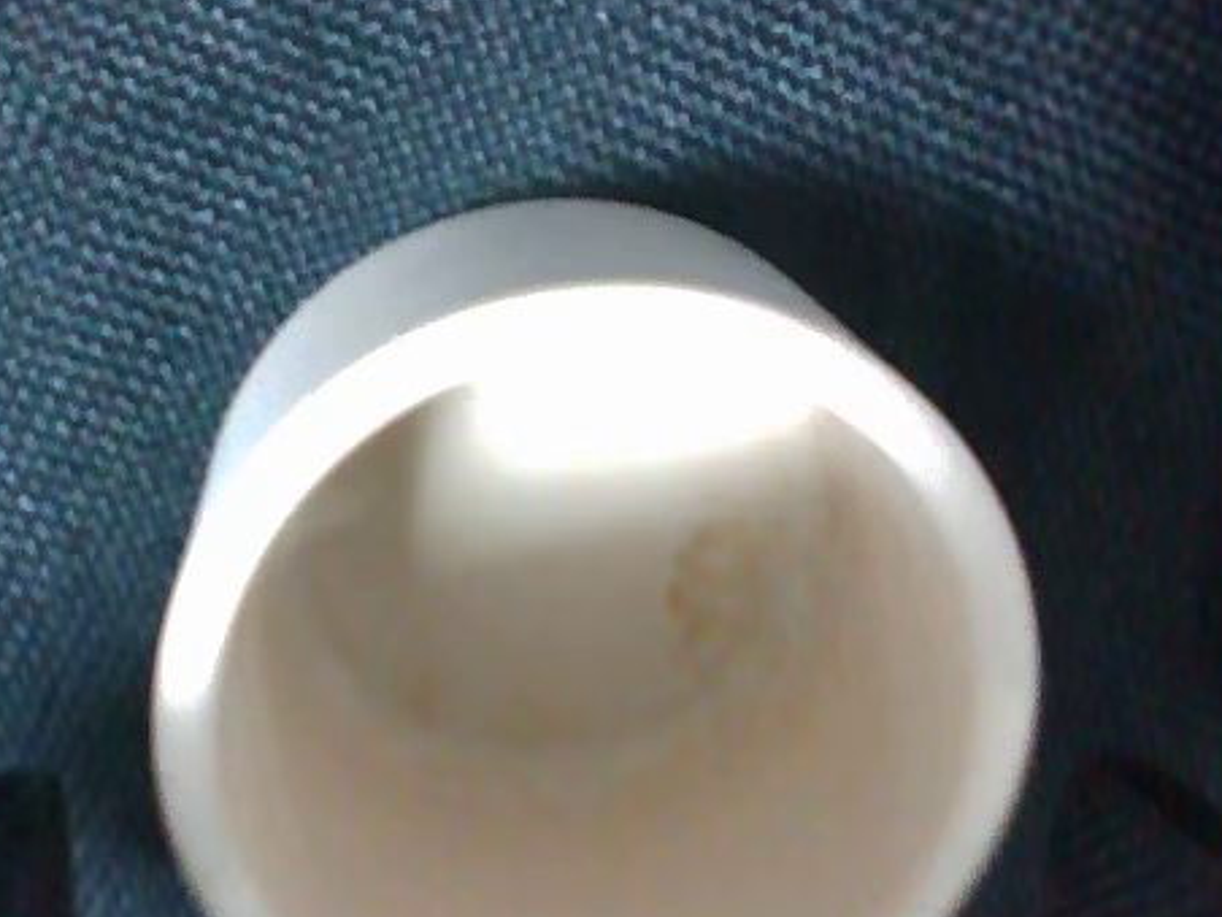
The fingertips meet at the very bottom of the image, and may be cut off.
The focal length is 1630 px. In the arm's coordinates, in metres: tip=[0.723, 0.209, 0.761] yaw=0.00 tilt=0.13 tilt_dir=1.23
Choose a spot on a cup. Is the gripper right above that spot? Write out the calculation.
Cup: at (593, 661)
Going straight down, the gripper lands at: (543, 878)
Gap right in the image ≈ 0.006 m
Gap up in the image ≈ 0.011 m
Image right, in the arm's axes = (cos(yaw), sin(yaw)) = (cos(0.00), sin(0.00)) = (1.000, 0.000)
Image up, in the arm's axes = (-sin(yaw), cos(yaw)) = (0.000, 1.000)
Move = gap right × image right + gap up × image up = 0.006 × (1.000, 0.000) + 0.011 × (0.000, 1.000) = (0.006, 0.011) m
Target = tip + move = (0.723, 0.209) + (0.006, 0.011) = (0.729, 0.220) m
Distance to move = √(0.006² + 0.011²) = 0.013 m
Lined up (within 0.02 m)? 0.013 < 0.02, so yes
